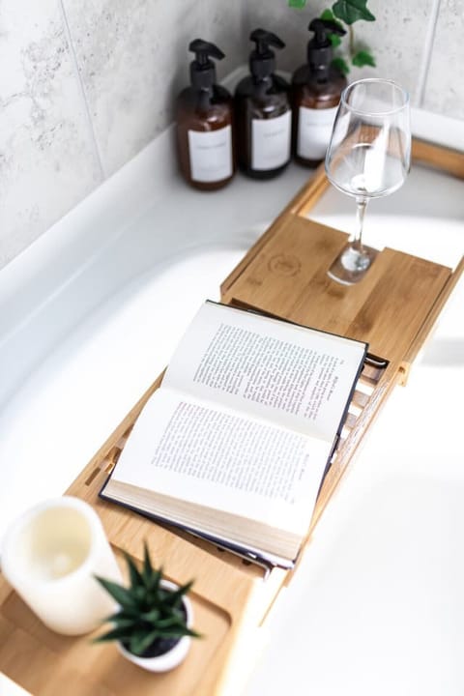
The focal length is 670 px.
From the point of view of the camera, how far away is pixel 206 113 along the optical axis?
97 centimetres

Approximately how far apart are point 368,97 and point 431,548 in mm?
531

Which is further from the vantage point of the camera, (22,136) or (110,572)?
(22,136)

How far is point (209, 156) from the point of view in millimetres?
1021

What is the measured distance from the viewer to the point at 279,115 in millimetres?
1005

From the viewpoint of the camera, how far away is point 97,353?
901 millimetres

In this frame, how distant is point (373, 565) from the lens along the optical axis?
0.72 m

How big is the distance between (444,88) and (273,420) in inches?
24.9

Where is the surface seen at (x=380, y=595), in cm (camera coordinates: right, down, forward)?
(16, 26, 71)

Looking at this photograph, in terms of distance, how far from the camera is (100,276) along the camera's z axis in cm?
99

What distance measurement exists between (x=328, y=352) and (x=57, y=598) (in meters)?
0.39

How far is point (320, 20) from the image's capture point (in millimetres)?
949

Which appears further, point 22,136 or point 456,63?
point 456,63

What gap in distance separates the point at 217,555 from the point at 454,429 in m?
0.34

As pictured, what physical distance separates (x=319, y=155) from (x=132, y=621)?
81 centimetres

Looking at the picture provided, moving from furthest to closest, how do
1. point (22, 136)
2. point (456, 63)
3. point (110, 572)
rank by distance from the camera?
point (456, 63) > point (22, 136) > point (110, 572)

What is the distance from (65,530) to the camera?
0.55m

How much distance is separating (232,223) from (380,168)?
0.90 ft

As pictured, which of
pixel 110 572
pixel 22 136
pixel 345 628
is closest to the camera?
pixel 110 572

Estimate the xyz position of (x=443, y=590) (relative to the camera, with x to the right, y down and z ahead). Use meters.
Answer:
(0.22, 0.26, 0.71)

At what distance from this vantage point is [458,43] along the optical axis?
0.96 m

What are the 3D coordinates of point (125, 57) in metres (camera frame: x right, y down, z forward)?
(-0.15, -0.39, 0.91)
